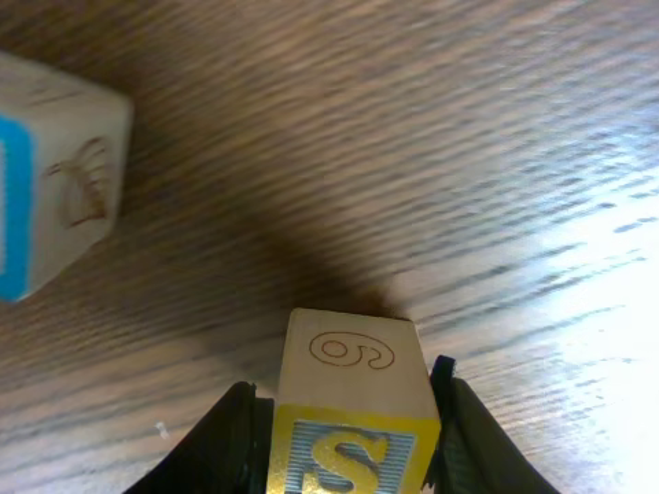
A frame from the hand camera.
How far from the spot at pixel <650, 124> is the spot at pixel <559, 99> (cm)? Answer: 1.9
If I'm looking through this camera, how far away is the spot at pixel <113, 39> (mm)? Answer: 83
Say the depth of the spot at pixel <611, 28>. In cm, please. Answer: 8.1
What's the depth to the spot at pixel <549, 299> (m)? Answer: 0.105
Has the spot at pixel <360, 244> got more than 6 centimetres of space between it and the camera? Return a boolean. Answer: True
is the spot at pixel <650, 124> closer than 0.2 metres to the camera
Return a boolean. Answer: True
